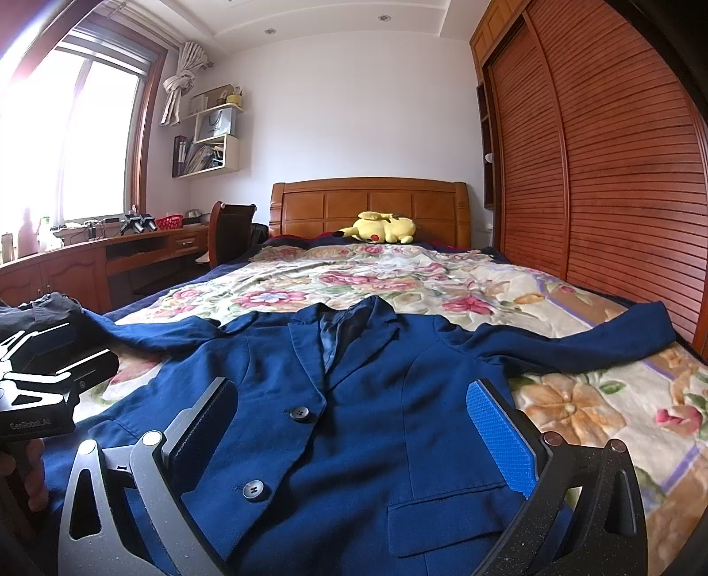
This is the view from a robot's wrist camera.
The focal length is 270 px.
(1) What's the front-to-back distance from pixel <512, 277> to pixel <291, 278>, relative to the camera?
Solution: ~0.260 m
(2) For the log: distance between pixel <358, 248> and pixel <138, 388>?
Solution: ~1.401 m
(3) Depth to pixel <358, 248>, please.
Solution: ~1.565 m
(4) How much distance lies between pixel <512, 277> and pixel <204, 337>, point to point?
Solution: ~0.813 m
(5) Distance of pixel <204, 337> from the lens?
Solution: ~0.391 m
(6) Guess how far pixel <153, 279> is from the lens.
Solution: ~1.376 m
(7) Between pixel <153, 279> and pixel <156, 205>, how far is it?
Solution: ~0.703 m
